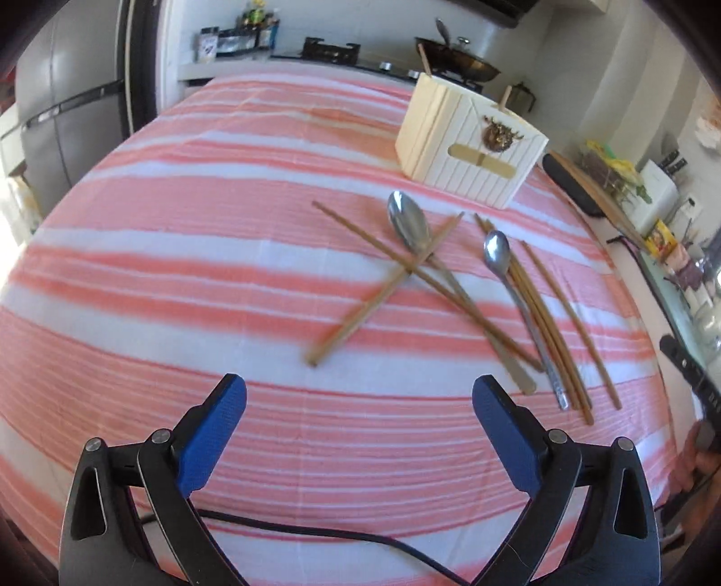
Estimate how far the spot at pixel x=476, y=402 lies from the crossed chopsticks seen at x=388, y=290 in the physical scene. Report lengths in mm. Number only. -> 109
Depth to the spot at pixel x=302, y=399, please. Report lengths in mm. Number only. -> 137
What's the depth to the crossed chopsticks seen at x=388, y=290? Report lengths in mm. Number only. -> 195
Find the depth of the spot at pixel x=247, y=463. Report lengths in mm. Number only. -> 109
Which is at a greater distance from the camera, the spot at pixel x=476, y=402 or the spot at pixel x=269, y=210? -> spot at pixel x=269, y=210
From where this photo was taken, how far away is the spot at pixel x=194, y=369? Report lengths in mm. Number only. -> 129
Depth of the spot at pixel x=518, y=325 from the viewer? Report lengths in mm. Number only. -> 209
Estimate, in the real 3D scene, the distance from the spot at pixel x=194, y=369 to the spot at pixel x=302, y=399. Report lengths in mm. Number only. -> 62
